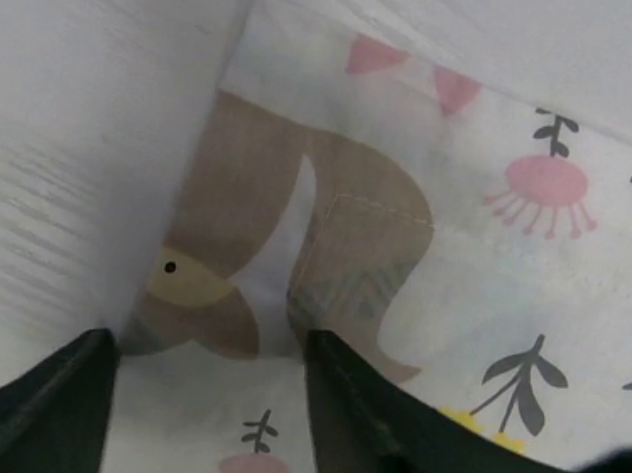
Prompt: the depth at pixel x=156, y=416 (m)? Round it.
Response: Approximately 0.15 meters

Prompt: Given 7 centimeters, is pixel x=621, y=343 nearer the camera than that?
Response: Nope

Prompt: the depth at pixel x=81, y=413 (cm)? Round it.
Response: Approximately 11 centimeters

